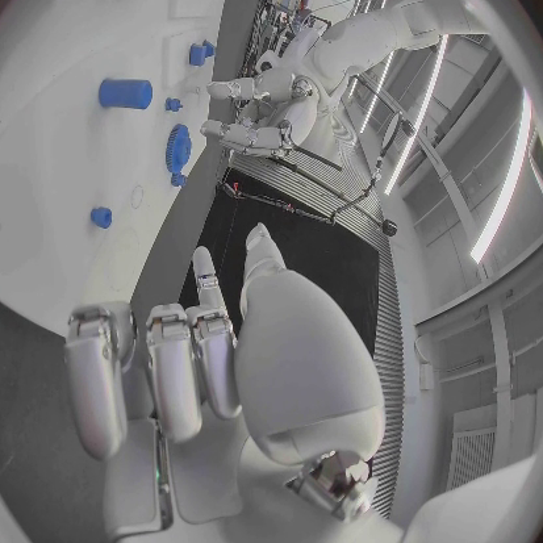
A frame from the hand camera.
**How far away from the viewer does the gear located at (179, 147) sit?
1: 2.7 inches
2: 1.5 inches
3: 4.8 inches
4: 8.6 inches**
4: 8.6 inches

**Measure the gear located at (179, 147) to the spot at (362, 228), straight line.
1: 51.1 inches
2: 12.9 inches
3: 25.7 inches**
1: 51.1 inches

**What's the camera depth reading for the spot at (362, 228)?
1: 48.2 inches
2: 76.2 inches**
1: 48.2 inches

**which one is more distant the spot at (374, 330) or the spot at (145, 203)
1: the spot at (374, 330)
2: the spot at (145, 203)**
1: the spot at (374, 330)

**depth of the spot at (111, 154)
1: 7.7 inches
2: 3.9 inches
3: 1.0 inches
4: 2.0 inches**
2: 3.9 inches

